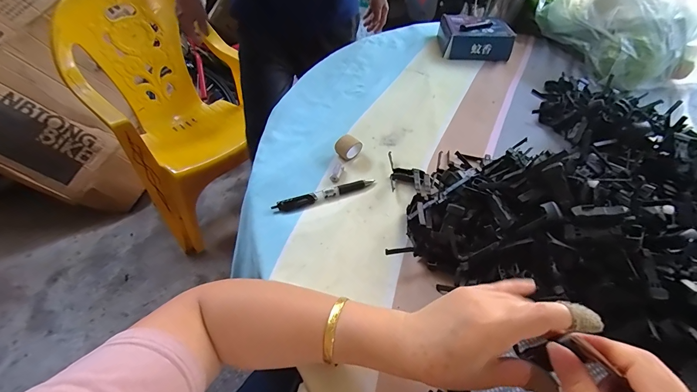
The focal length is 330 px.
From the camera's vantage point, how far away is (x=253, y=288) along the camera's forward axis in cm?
32.4

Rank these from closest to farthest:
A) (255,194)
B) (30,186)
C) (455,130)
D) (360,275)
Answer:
(360,275) → (255,194) → (455,130) → (30,186)

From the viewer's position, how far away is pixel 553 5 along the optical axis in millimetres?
762

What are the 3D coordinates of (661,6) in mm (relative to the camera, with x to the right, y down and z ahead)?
(600, -363, 631)

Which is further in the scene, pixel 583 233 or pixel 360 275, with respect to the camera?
pixel 360 275

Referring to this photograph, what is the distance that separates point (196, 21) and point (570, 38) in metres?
1.028

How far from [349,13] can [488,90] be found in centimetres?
55.5

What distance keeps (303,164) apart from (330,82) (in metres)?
0.260

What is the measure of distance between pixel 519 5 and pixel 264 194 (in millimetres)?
841

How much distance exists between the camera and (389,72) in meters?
0.709

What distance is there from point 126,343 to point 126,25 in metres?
1.408

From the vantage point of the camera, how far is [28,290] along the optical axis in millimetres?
1317

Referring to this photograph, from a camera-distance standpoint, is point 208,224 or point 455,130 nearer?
point 455,130

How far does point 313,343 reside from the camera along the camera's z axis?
1.010 ft

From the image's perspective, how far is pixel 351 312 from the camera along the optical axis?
0.284 meters

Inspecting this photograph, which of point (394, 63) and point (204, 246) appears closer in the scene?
point (394, 63)

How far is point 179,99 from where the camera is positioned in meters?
1.471

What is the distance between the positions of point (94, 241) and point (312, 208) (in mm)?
1476

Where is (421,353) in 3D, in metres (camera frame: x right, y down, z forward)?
(0.053, 0.115, 0.241)

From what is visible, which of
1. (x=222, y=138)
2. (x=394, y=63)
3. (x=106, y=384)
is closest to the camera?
(x=106, y=384)

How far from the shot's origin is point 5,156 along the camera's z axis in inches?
60.66

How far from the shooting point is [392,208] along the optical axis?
44.4 centimetres

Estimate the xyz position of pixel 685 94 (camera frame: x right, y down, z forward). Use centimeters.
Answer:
(69.4, -20.9, 67.8)
